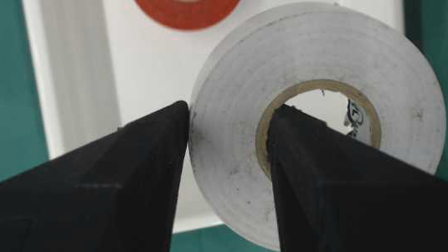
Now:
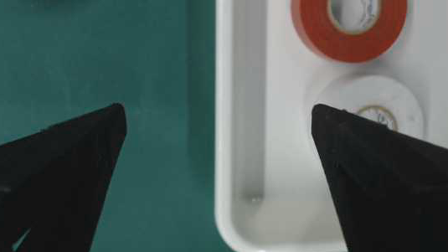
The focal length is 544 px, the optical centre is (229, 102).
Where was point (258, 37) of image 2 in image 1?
[95, 13]
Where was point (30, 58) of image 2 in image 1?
out of view
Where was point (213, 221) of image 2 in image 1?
hidden
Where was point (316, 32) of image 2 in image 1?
[149, 3]
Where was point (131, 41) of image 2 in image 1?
out of view
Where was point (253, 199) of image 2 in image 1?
hidden
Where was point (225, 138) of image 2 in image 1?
[55, 125]
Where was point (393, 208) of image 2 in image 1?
on the gripper
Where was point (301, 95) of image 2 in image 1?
[151, 68]
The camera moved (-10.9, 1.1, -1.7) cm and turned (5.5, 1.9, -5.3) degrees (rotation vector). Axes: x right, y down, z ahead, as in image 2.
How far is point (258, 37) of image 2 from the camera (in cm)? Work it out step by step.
Match in image 1: (95, 13)
Lens distortion: small
With the camera's turn undone = (95, 13) rotated by (-5.5, -1.9, 5.3) degrees = (84, 53)
Disparity in x = 84 − 258 = -174 px
Pixels from centre = 84 − 229 = -145 px
Depth = (focal length × move right − pixels from centre × move ahead) ÷ disparity = (544 × (-10.9) − (-145) × (-1.7)) ÷ (-174) = (-5929.6 − 246.5) ÷ (-174) = -6176.1 ÷ (-174) = 35.5 cm
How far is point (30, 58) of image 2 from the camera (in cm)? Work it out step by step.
Match in image 1: out of view, so can't triangulate
Depth by eye ≈ 32.7 cm
